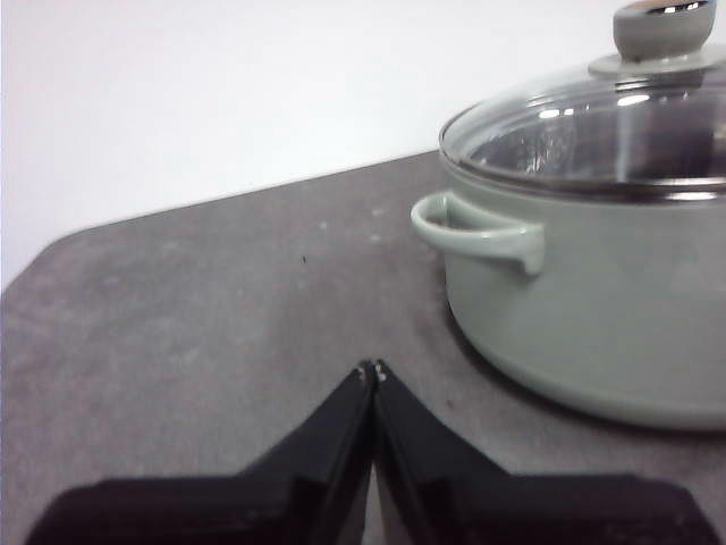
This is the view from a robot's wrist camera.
- nearer item, the steamer seen at (589, 319) vs the counter seen at (193, 330): The steamer.
- extra camera distance the point at (119, 22) compared to the point at (322, 346): 256 mm.
- the point at (121, 416) depth (from camera): 356 mm.
- the point at (24, 437) or the point at (494, 250) in front: The point at (494, 250).
- viewer distance to the point at (492, 235): 227 mm.
- depth of the point at (681, 351): 217 mm.
- range the steamer seen at (589, 319) to the point at (121, 416): 306 mm.
